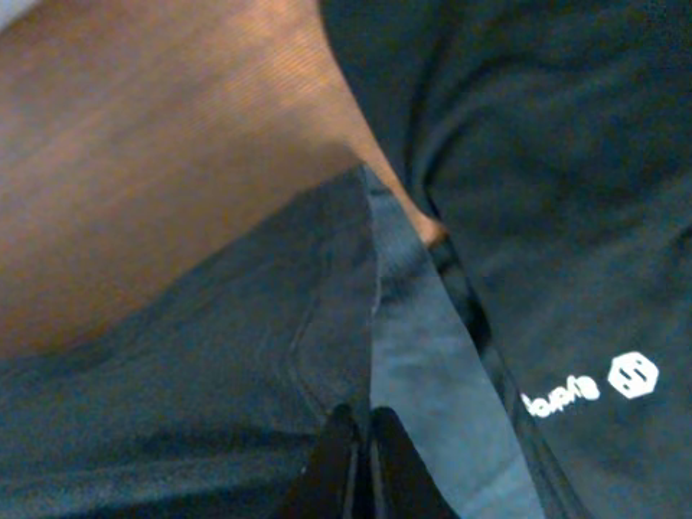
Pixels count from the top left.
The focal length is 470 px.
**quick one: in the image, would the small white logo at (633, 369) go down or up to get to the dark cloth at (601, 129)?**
Up.

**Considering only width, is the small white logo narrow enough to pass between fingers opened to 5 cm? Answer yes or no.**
Yes.

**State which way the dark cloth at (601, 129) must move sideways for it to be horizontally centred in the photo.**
Left.

